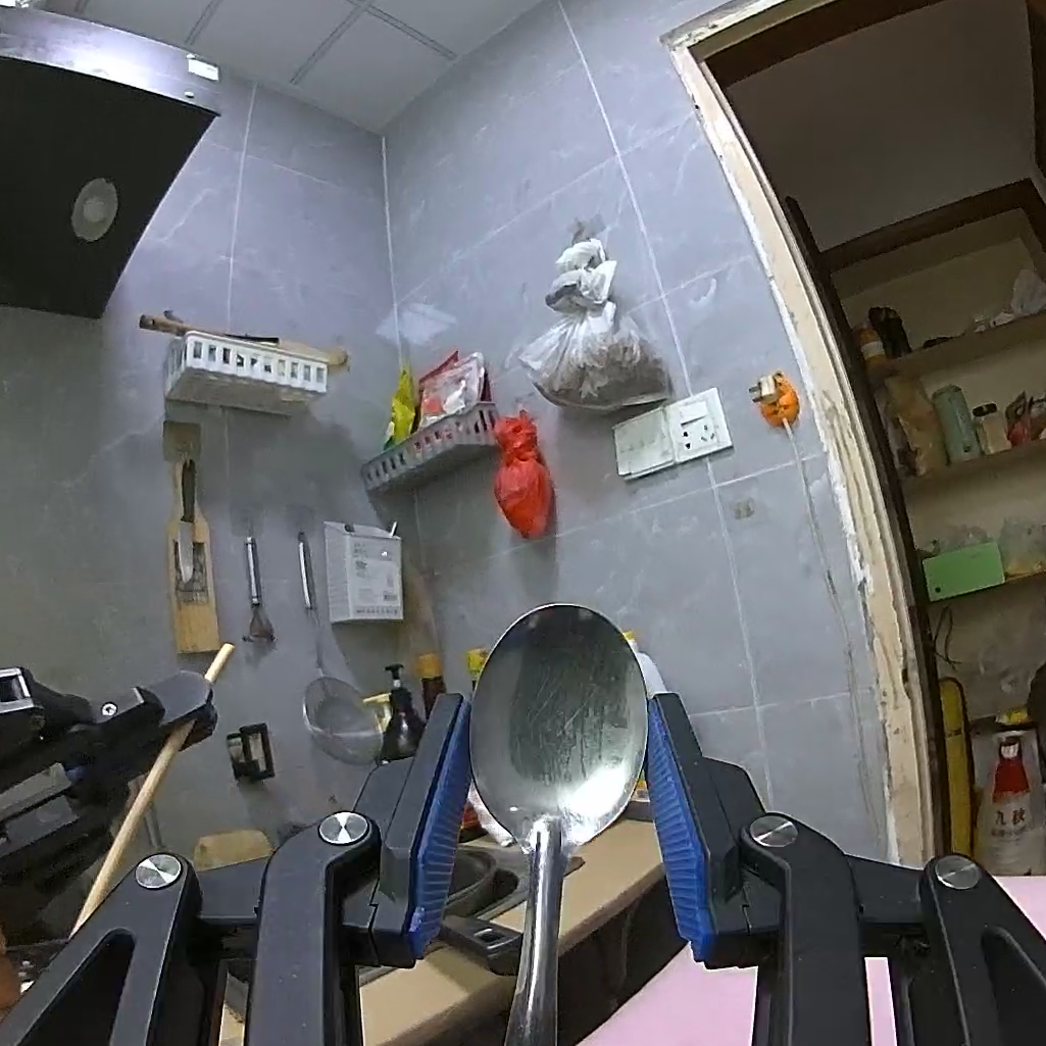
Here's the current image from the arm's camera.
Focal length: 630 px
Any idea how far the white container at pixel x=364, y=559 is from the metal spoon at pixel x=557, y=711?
Best guess: 90.9 centimetres.

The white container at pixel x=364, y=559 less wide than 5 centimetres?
no

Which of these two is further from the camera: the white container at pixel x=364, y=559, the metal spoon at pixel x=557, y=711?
The white container sits farther back.

